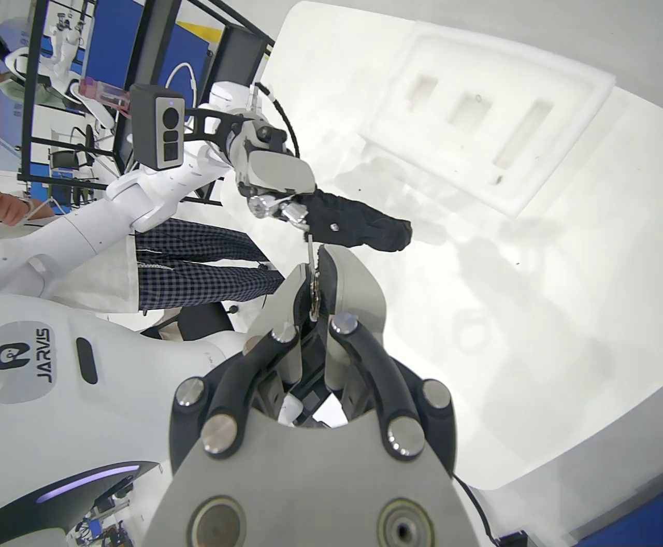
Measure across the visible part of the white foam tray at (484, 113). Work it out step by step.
Actual size ≈ 20.7 cm
Opposite edges: (447, 181), (520, 43)
Size in the image = √((520 − 447)² + (181 − 43)²) = 156 px
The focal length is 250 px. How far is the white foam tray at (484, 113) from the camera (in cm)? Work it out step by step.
Depth = focal length × actual size ÷ size in the image = 250 × 20.7 ÷ 156 = 33.2 cm
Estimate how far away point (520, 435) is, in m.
0.360
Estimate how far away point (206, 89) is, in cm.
114.1
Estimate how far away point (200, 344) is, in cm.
51.7
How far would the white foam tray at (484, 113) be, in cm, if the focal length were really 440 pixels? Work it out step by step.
Depth = focal length × actual size ÷ size in the image = 440 × 20.7 ÷ 156 = 58.4 cm
